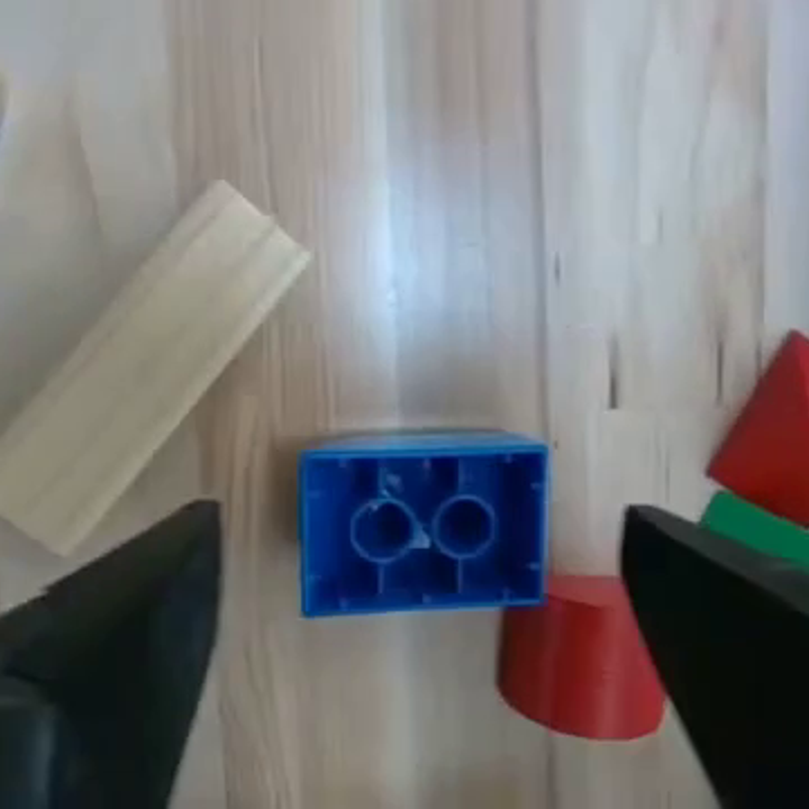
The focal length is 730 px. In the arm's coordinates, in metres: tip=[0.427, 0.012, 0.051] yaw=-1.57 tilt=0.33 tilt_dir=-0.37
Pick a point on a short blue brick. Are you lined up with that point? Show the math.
Short blue brick: at (423, 522)
Spot straight below the gripper: (397, 497)
Gap right in the picture ≈ 0.005 m
Gap up in the picture ≈ -0.005 m
Picture right, in the arm's axes = (cos(yaw), sin(yaw)) = (cos(-1.57), sin(-1.57)) = (0.001, -1.000)
Picture up, in the arm's axes = (-sin(yaw), cos(yaw)) = (1.000, 0.001)
Move = gap right × picture right + gap up × picture up = 0.005 × (0.001, -1.000) + (-0.005) × (1.000, 0.001) = (-0.005, -0.005) m
New position = tip + move = (0.427, 0.012) + (-0.005, -0.005) = (0.422, 0.007) m
Distance to move = √((-0.005)² + (-0.005)²) = 0.007 m
Lined up (within 0.02 m)? 0.007 < 0.02, so yes
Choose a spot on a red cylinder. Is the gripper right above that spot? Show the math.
Red cylinder: at (580, 655)
Spot straight below the gripper: (397, 497)
Gap right in the picture ≈ 0.040 m
Gap up in the picture ≈ -0.035 m
Picture right, in the arm's axes = (cos(yaw), sin(yaw)) = (cos(-1.57), sin(-1.57)) = (0.001, -1.000)
Picture up, in the arm's axes = (-sin(yaw), cos(yaw)) = (1.000, 0.001)
Move = gap right × picture right + gap up × picture up = 0.040 × (0.001, -1.000) + (-0.035) × (1.000, 0.001) = (-0.035, -0.040) m
New position = tip + move = (0.427, 0.012) + (-0.035, -0.040) = (0.392, -0.028) m
Distance to move = √((-0.035)² + (-0.040)²) = 0.053 m
Lined up (within 0.02 m)? 0.053 ≥ 0.02, so no
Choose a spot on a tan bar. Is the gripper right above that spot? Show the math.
Tan bar: at (135, 367)
Spot straight below the gripper: (397, 497)
Gap right in the picture ≈ -0.049 m
Gap up in the picture ≈ 0.025 m
Picture right, in the arm's axes = (cos(yaw), sin(yaw)) = (cos(-1.57), sin(-1.57)) = (0.001, -1.000)
Picture up, in the arm's axes = (-sin(yaw), cos(yaw)) = (1.000, 0.001)
Move = gap right × picture right + gap up × picture up = -0.049 × (0.001, -1.000) + 0.025 × (1.000, 0.001) = (0.025, 0.049) m
New position = tip + move = (0.427, 0.012) + (0.025, 0.049) = (0.452, 0.061) m
Distance to move = √(0.025² + 0.049²) = 0.055 m
Lined up (within 0.02 m)? 0.055 ≥ 0.02, so no
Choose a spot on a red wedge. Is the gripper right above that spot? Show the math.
Red wedge: at (805, 434)
Spot straight below the gripper: (397, 497)
Gap right in the picture ≈ 0.089 m
Gap up in the picture ≈ 0.011 m
Picture right, in the arm's axes = (cos(yaw), sin(yaw)) = (cos(-1.57), sin(-1.57)) = (0.001, -1.000)
Picture up, in the arm's axes = (-sin(yaw), cos(yaw)) = (1.000, 0.001)
Move = gap right × picture right + gap up × picture up = 0.089 × (0.001, -1.000) + 0.011 × (1.000, 0.001) = (0.011, -0.089) m
New position = tip + move = (0.427, 0.012) + (0.011, -0.089) = (0.438, -0.077) m
Distance to move = √(0.011² + (-0.089)²) = 0.090 m
Lined up (within 0.02 m)? 0.090 ≥ 0.02, so no
